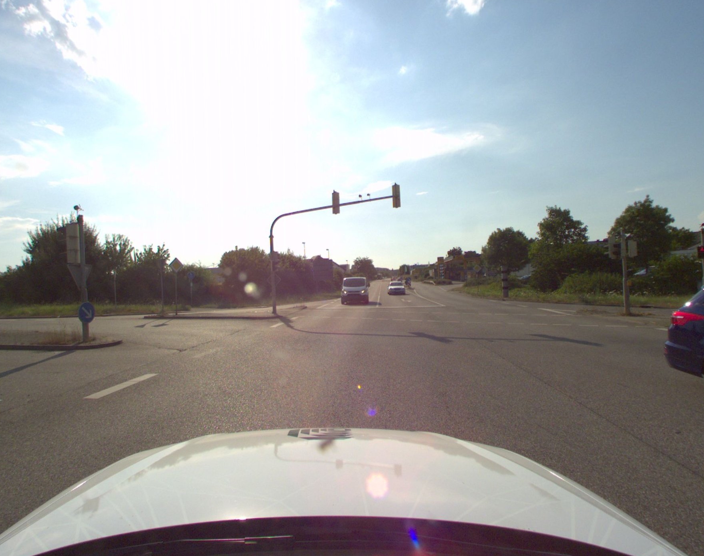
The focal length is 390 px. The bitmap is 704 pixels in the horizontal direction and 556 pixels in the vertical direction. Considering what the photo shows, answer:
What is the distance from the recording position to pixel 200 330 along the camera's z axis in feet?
42.7

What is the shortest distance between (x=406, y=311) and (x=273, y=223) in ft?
27.9

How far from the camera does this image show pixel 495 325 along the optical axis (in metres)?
13.4

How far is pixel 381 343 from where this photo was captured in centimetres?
987

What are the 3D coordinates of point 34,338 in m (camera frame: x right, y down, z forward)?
(-10.05, 1.87, 11.25)

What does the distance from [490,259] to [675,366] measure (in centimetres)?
5354

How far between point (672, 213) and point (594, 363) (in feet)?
138

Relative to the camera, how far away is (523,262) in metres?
56.3

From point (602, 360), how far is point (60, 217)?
4596 cm

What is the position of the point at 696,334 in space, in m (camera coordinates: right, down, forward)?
(4.47, 0.74, 5.56)

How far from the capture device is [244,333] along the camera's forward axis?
1242 cm

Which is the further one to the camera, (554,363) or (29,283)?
(29,283)

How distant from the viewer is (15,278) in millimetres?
37750

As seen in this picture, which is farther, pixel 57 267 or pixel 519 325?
pixel 57 267

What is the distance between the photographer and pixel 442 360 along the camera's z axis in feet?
25.2

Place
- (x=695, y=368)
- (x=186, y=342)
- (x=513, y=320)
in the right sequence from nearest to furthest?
(x=695, y=368) < (x=186, y=342) < (x=513, y=320)

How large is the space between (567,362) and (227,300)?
1293 inches

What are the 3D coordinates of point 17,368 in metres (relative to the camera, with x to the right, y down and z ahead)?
(-6.88, 1.83, 7.27)

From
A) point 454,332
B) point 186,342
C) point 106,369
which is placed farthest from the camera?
point 454,332

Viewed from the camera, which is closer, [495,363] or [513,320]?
[495,363]

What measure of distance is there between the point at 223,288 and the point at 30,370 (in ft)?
98.7

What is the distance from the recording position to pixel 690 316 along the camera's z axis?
5654 millimetres

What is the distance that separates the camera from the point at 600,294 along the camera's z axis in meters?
23.5
